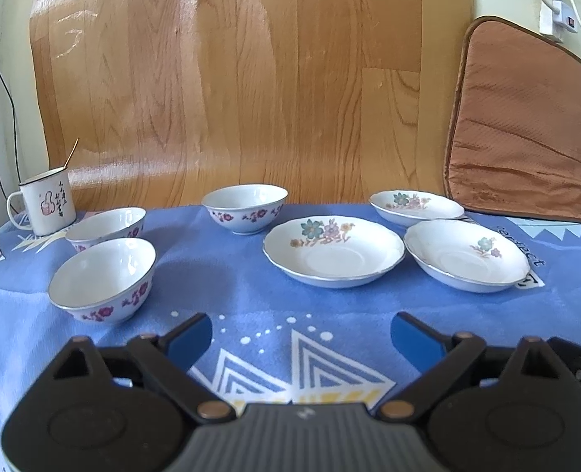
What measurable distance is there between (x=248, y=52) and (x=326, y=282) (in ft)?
1.158

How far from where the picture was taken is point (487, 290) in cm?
19.4

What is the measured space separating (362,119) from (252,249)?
10.32 inches

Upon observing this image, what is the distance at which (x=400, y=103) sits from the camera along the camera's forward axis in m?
0.401

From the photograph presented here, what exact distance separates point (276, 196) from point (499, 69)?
384 mm

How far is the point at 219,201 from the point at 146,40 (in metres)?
0.305

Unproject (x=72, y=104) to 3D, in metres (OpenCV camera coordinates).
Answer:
(-0.397, -0.239, 0.419)

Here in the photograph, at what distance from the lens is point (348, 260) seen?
0.260m

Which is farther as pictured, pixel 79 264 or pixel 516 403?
pixel 79 264

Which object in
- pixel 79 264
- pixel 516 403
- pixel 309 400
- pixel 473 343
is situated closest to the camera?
pixel 516 403

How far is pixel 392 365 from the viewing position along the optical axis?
0.513ft

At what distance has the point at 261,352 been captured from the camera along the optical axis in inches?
6.74

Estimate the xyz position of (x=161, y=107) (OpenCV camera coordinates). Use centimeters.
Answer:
(-20.4, -20.1, 42.7)

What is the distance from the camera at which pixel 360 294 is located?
0.714 feet

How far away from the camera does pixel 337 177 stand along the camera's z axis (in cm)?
44.0

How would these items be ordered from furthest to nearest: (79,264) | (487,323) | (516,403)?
1. (79,264)
2. (487,323)
3. (516,403)

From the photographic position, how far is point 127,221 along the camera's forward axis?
303mm

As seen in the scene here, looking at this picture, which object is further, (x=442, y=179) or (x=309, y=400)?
(x=442, y=179)

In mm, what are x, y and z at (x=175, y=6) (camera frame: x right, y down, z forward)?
(-179, -346, 348)

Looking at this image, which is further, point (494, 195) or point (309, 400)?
point (494, 195)

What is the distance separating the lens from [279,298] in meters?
0.219

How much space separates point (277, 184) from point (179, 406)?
39.4 cm

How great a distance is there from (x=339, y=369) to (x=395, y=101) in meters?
0.384
